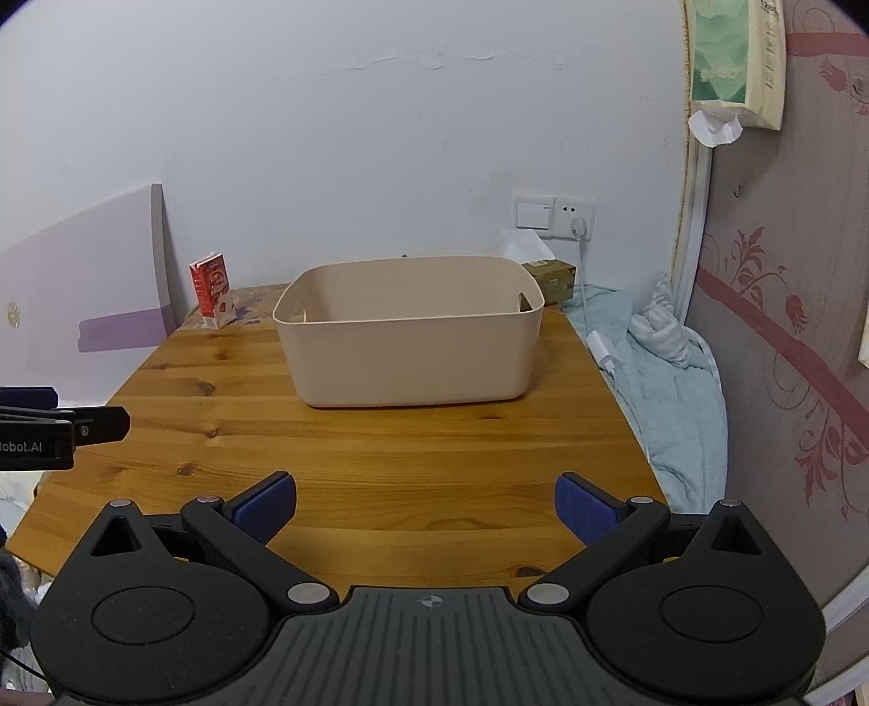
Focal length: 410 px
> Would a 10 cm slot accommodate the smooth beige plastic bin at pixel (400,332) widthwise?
no
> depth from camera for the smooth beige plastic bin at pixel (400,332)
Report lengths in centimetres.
39.1 cm
